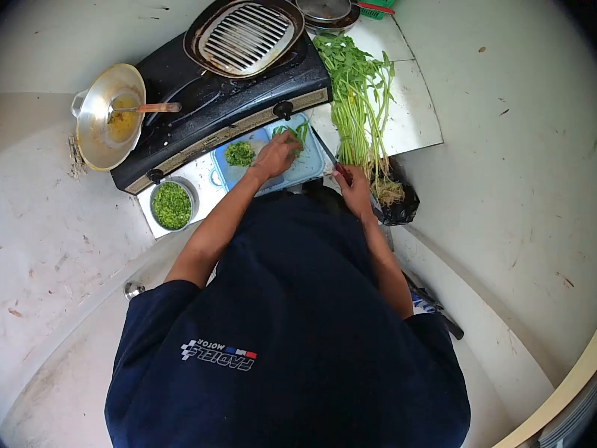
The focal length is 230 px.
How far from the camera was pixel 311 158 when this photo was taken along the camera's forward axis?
0.66 meters

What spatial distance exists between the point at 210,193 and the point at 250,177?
0.821 feet

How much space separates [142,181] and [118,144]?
15.1 centimetres

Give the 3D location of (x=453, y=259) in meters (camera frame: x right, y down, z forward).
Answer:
(0.612, 0.134, 0.745)

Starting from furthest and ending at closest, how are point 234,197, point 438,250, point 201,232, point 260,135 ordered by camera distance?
point 438,250
point 260,135
point 234,197
point 201,232

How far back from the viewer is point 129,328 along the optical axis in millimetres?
222

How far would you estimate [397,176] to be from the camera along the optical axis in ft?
3.73

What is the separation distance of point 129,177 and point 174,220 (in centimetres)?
21.1

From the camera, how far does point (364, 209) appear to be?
0.54 m

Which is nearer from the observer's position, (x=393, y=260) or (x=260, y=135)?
(x=393, y=260)

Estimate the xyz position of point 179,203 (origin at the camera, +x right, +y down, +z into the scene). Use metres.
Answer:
(-0.367, -0.067, 0.643)

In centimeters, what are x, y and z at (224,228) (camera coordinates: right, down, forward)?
(-13.7, 0.7, 41.3)

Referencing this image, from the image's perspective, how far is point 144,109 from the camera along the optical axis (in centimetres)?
38.0

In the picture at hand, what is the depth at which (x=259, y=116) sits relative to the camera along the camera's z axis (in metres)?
0.56

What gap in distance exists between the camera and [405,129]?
2.081ft

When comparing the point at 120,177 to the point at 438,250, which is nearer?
the point at 120,177

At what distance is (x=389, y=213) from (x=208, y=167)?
86.1 centimetres

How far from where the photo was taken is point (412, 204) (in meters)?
1.05

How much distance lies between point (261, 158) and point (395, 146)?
1.381 feet

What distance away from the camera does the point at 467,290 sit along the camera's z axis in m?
0.64

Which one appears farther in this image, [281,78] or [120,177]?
[120,177]

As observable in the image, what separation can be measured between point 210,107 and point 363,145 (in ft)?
1.46

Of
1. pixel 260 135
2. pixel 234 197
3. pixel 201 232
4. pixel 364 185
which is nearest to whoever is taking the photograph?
pixel 201 232
